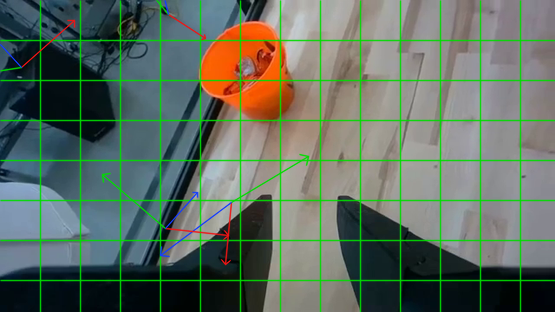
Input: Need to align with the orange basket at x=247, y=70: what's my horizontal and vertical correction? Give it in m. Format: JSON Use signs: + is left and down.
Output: {"left_m": 0.068, "down_m": -0.033}
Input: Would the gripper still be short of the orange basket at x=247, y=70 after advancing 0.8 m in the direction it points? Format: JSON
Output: {"result": false}
